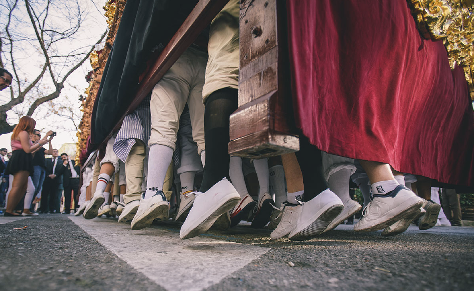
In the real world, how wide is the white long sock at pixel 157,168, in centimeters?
Around 10.3 centimeters across.

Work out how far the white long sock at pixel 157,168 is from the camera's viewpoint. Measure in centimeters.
Somewhere near 154.1 centimeters.

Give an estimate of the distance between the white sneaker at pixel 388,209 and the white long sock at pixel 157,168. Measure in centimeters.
Somewhere around 109.1 centimeters.

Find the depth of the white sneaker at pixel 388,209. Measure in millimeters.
About 1104 millimeters.

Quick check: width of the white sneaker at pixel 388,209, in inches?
4.8 inches or so.

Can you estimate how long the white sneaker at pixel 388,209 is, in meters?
Looks like 0.263 meters.

